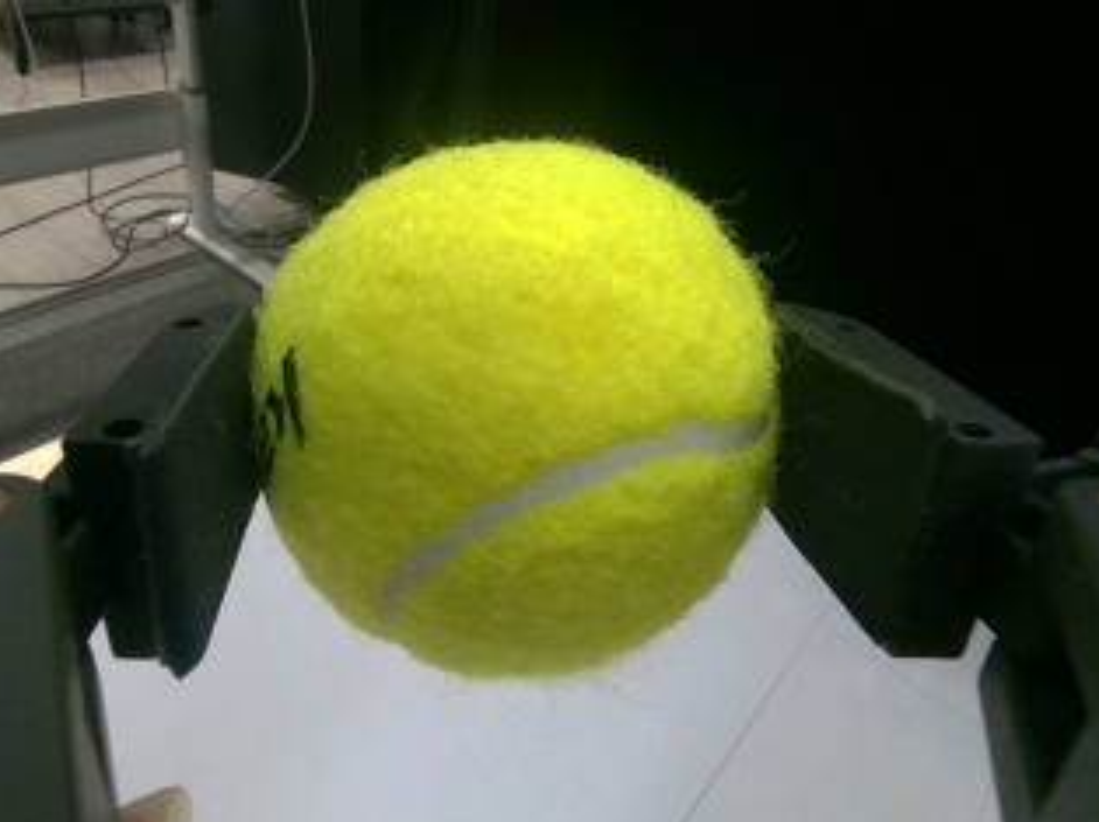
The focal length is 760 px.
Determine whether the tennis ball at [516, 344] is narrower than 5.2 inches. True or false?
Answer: True.
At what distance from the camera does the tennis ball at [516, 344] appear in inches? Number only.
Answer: 3.0
